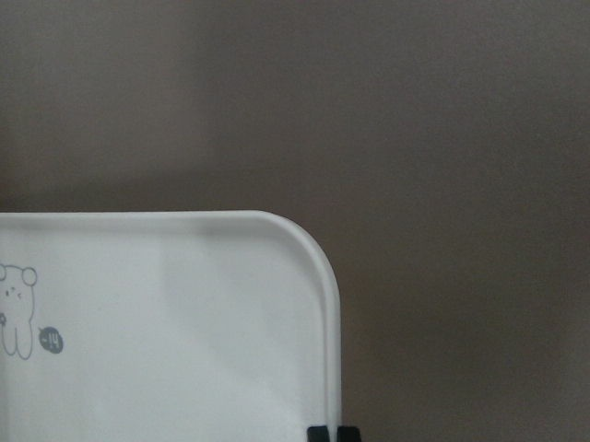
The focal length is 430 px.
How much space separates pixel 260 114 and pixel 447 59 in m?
0.106

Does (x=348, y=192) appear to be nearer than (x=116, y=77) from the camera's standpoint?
Yes

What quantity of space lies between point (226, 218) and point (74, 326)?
11.6cm

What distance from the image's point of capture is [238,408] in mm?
205

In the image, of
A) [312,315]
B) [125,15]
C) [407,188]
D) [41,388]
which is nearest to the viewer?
[312,315]

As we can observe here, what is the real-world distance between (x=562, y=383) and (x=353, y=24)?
21.3 cm

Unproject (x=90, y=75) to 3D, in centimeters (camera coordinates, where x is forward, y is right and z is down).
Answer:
(28.8, -13.9, -9.7)

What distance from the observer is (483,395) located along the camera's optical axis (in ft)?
0.720

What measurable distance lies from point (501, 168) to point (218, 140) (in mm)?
159

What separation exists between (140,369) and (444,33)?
0.774 feet

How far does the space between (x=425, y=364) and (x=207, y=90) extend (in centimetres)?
20.2

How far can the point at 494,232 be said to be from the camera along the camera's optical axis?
215 mm

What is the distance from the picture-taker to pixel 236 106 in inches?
10.04

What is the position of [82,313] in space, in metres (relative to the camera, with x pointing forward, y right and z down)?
(0.234, -0.117, 0.052)

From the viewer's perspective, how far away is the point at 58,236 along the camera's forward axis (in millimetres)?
234

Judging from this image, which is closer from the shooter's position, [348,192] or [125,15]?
[348,192]

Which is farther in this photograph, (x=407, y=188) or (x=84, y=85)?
(x=84, y=85)

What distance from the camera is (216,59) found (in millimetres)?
258

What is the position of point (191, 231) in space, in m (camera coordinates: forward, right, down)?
(0.206, -0.051, 0.006)

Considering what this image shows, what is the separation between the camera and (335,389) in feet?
0.574

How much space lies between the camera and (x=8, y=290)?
25.1 centimetres

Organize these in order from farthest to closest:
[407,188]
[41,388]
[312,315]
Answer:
[41,388] > [407,188] > [312,315]

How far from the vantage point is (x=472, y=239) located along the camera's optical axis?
0.716 feet
